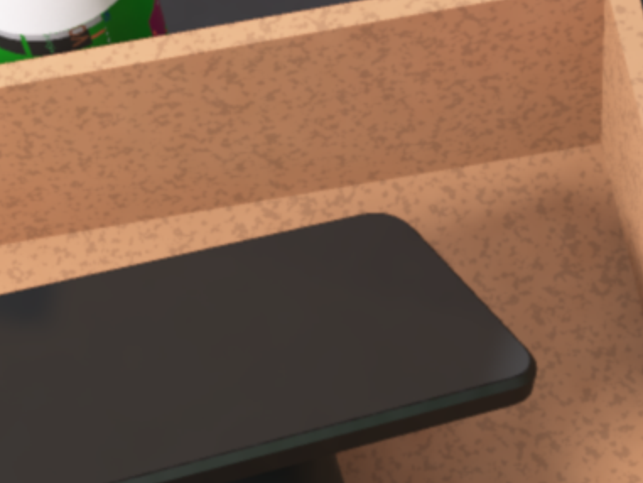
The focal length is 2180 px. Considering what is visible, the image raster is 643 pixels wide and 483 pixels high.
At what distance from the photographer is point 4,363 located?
1.525ft

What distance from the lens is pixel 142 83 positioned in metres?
0.532

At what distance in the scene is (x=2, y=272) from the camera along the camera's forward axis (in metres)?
0.583

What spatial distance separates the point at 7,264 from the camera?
584 millimetres

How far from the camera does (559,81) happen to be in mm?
557

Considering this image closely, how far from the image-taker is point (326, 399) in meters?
0.467

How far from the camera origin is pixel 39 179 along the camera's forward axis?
563 mm

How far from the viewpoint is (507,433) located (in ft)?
1.792
